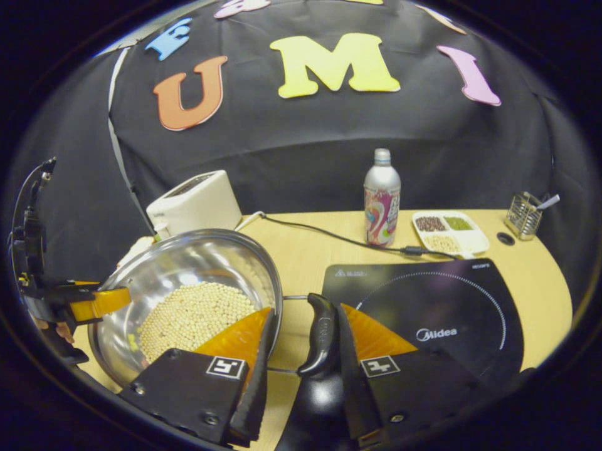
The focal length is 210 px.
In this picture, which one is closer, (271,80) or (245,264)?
(245,264)

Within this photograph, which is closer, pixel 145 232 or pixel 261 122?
pixel 261 122

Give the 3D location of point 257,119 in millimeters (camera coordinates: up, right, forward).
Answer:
(362, -131, 520)

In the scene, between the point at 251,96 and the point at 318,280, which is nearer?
the point at 318,280

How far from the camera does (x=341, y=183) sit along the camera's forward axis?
1.946ft

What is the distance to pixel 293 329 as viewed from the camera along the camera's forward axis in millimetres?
239

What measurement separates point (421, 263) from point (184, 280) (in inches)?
13.81

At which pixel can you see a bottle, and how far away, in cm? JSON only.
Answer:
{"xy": [382, 200], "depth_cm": 32.0}

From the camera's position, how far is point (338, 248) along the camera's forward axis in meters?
0.39

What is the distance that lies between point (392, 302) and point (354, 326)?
0.13 meters

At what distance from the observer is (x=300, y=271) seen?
348mm

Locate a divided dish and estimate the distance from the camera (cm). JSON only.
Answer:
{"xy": [450, 232], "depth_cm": 34.9}

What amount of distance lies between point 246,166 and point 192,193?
0.29 metres

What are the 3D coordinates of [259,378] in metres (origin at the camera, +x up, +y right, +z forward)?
(-0.072, -0.017, 0.059)

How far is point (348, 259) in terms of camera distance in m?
0.36

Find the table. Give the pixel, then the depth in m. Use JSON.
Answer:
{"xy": [312, 257], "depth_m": 0.380}

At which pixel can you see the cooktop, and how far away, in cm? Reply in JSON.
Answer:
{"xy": [431, 307], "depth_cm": 18.4}

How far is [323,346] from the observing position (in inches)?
3.98

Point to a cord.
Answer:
(342, 240)

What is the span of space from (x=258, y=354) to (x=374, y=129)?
23.80 inches

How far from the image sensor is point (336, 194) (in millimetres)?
617

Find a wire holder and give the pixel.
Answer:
(524, 215)

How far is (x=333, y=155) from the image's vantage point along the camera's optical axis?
1.809 feet
